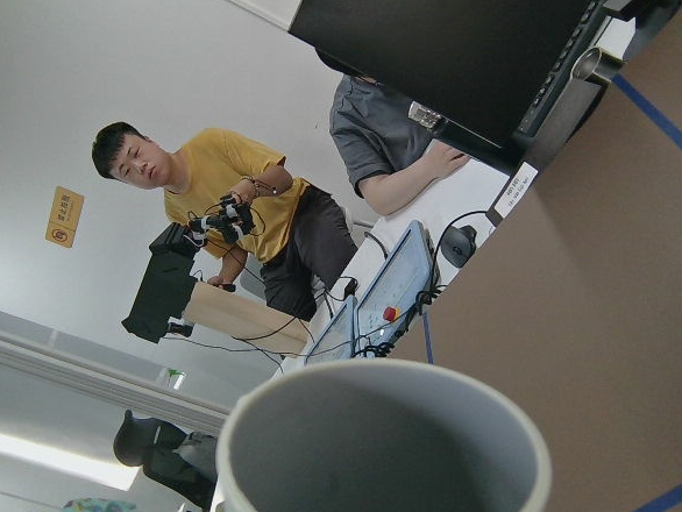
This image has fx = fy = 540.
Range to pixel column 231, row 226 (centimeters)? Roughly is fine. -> About 147 centimeters
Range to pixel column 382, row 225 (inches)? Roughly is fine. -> About 59 inches
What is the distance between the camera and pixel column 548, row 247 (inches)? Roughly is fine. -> About 23 inches
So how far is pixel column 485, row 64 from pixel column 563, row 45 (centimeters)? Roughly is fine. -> About 10 centimeters
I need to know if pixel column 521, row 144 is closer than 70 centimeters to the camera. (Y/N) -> N
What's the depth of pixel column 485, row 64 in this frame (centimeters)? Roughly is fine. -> About 67 centimeters
